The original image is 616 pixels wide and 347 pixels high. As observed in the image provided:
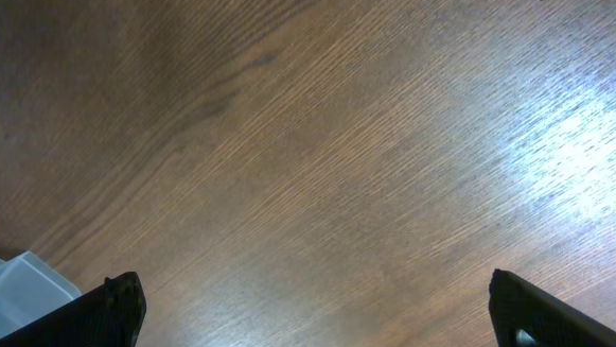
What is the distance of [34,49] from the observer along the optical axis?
0.781ft

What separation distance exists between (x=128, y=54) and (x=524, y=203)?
0.294 m

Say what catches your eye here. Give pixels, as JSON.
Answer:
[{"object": "clear container", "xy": [18, 290]}]

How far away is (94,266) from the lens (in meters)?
0.302

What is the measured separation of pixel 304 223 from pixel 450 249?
11.1 centimetres

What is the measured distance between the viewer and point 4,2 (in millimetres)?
229

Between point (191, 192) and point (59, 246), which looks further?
point (59, 246)

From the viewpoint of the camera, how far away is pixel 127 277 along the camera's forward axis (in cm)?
9.2

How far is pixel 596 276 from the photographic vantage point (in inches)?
10.06

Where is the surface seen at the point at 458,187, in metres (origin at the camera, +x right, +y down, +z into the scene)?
(0.106, 0.010, 0.242)

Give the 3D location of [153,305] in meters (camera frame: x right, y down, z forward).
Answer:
(-0.139, 0.118, 0.310)

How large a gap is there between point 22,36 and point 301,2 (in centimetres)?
19.7

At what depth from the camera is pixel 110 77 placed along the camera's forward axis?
24.0 centimetres

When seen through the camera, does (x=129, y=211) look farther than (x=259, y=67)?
Yes

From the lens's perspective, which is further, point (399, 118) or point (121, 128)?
point (121, 128)

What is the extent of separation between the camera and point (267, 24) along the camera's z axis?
8.53 inches

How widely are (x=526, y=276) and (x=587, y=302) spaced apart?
0.174 feet

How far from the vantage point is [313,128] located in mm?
238
